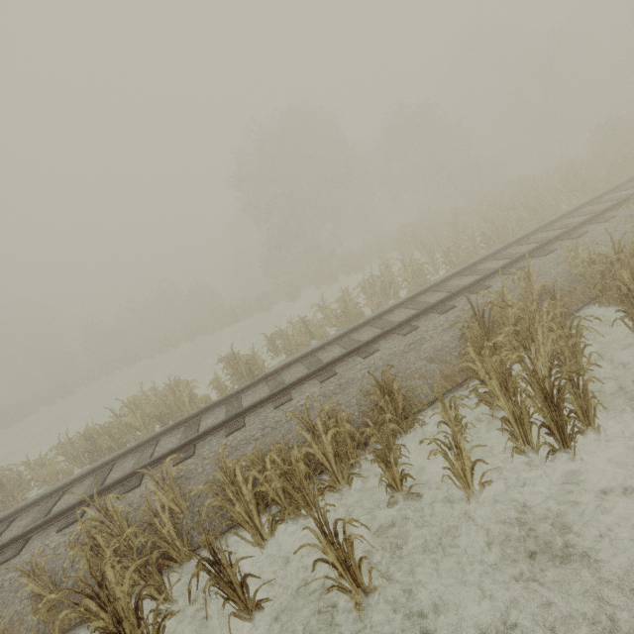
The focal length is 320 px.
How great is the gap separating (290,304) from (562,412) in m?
23.8

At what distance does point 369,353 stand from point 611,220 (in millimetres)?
8491

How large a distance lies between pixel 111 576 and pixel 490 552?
4.59m

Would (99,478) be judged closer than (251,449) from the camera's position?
No

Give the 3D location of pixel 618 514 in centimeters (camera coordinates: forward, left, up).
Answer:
(360, -342, -224)

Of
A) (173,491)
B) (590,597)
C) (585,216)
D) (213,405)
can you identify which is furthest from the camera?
(585,216)

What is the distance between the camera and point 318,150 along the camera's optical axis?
102 feet

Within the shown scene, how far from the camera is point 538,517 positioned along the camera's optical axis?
12.9ft

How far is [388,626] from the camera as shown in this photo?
11.7ft

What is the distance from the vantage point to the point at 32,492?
38.0 ft

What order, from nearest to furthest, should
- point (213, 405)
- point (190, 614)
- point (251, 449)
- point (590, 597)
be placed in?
1. point (590, 597)
2. point (190, 614)
3. point (251, 449)
4. point (213, 405)

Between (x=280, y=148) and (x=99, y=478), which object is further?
(x=280, y=148)

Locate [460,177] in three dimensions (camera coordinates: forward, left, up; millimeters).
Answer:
(28000, -12644, 12294)

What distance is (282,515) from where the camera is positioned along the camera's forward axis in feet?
16.7

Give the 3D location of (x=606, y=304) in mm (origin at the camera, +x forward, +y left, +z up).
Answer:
(7078, -6470, 276)

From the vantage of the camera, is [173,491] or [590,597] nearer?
[590,597]

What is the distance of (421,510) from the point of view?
4.69 m

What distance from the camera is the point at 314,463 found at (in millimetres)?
5035

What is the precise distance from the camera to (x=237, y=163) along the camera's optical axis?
29.5 m

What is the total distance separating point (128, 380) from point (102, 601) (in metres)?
28.9

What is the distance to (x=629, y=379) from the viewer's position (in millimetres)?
5215
